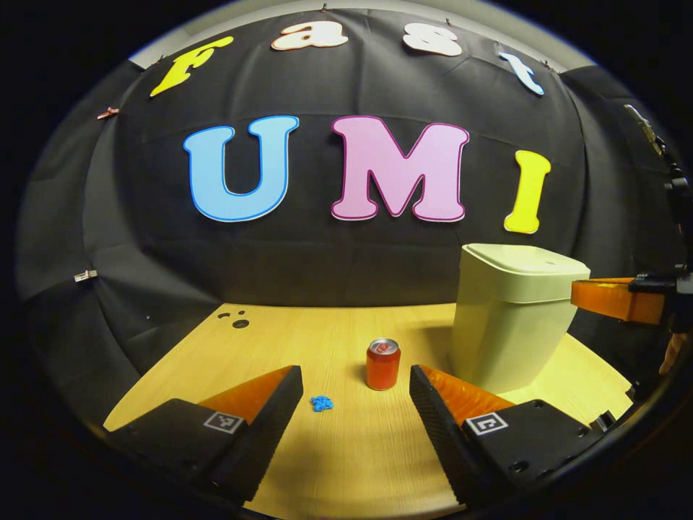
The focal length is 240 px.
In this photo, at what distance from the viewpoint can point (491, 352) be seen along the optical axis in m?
0.271

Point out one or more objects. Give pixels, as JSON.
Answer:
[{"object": "pale wooden bench", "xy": [344, 462]}]

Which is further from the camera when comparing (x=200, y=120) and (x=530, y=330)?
(x=200, y=120)

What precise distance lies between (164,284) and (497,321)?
0.954 m

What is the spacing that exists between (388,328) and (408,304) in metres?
0.138

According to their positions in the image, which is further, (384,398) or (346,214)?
(346,214)

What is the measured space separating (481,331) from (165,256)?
0.919 m

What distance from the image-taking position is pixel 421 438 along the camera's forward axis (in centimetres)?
25.4

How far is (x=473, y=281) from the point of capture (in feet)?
1.134

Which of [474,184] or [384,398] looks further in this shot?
[474,184]

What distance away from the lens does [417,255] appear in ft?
2.124

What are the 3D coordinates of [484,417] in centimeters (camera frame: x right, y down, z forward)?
(5.6, 7.5, 6.3)

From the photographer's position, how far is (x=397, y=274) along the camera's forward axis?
0.679 m

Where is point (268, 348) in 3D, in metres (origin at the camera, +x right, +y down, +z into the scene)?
(-0.207, 0.259, 0.551)

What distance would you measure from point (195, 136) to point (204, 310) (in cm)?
68.8

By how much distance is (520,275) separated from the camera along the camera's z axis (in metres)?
0.220

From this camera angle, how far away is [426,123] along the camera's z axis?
0.499 m

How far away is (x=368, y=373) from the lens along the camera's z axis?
1.287 feet
